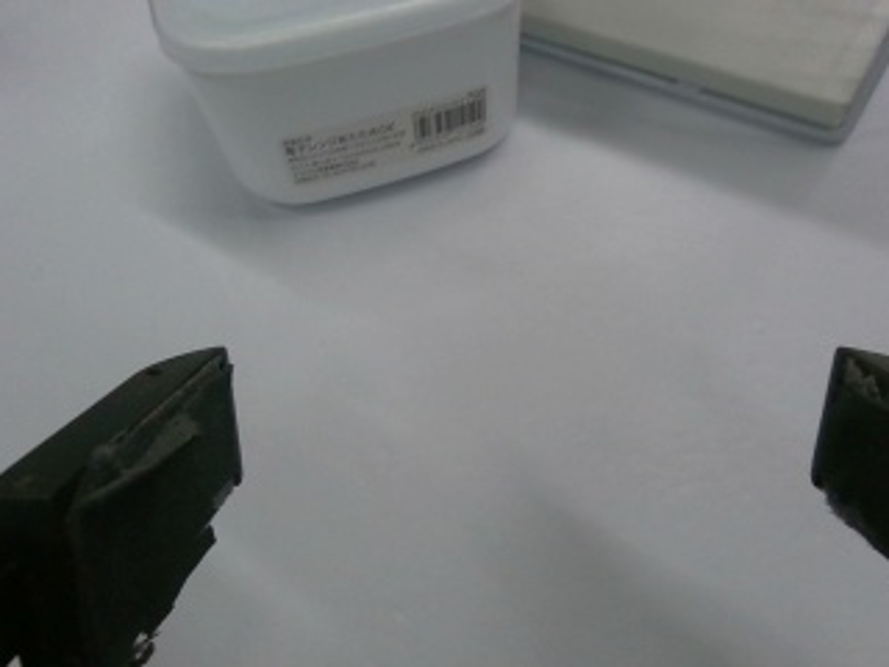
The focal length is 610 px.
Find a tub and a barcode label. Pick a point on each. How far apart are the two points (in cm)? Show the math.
Tub: pixel (343, 84), depth ≈ 18.0 cm
Barcode label: pixel (387, 134), depth ≈ 19.9 cm
Offset in the image plane ≈ 1.4 cm
Depth offset = 19.9 − 18.0 = 1.9 cm
Straight-line distance = √(offset in the image plane² + depth offset²) = √(1.4² + 1.9²) = 2.4 cm
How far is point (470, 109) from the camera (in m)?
0.204
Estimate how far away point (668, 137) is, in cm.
23.3
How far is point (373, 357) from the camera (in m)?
0.179
